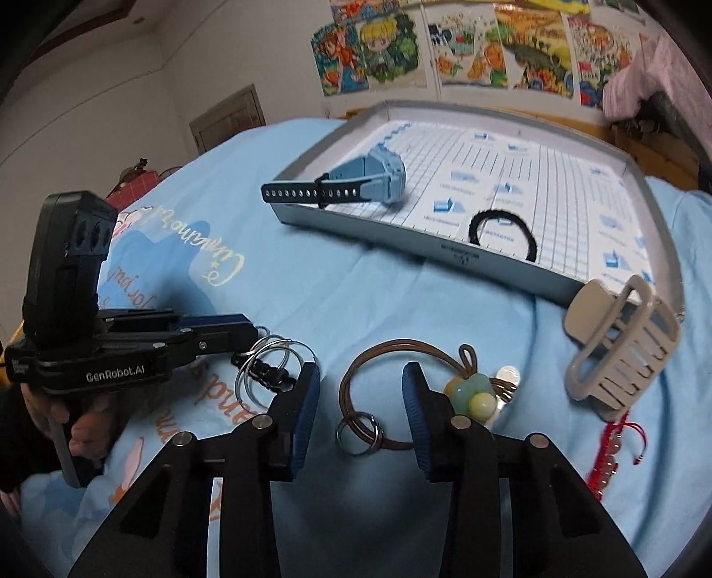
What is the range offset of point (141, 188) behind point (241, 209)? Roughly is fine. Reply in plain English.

The additional distance from the camera to point (141, 188), beyond point (241, 209), is 115 centimetres.

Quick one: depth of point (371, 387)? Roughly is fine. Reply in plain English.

The distance from the camera to point (371, 387) is 13 centimetres.

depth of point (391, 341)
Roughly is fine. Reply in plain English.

Seen from the camera, point (391, 341) lies at a depth of 14 centimetres.

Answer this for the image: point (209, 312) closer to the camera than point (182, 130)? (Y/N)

Y

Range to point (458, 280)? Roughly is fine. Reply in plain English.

Looking through the camera, point (458, 280) is about 16 centimetres away.

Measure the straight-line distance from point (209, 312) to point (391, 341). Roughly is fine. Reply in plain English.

A straight line from point (209, 312) to point (391, 341) would be 14 centimetres long.

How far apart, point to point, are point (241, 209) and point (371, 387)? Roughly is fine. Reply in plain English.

Measured in 3D, the distance from point (241, 209) to point (371, 387) is 24 centimetres.

